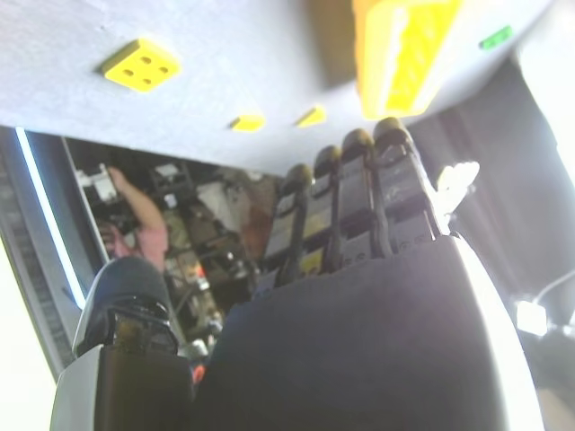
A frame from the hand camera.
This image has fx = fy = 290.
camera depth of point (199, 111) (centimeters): 31.5
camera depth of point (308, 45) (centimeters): 29.0
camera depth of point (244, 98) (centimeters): 32.8
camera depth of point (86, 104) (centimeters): 23.8
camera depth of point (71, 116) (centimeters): 24.3
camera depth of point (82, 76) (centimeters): 21.4
